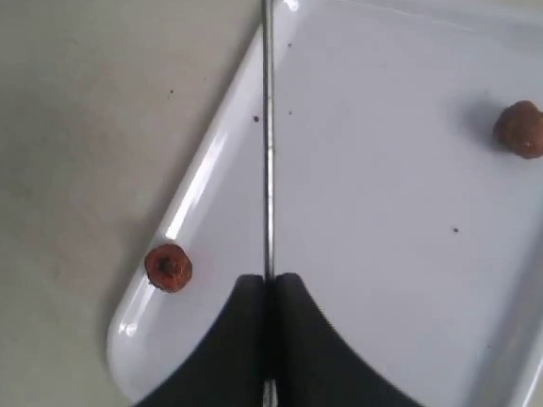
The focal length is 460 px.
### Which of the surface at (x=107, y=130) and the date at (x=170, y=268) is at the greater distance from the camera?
the surface at (x=107, y=130)

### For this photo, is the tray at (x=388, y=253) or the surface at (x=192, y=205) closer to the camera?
the tray at (x=388, y=253)

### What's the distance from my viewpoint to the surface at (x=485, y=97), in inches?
9.0 in

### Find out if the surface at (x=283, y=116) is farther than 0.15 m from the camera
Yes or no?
yes

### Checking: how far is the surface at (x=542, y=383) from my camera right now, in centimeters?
20.4 cm

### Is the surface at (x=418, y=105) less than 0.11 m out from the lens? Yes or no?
no

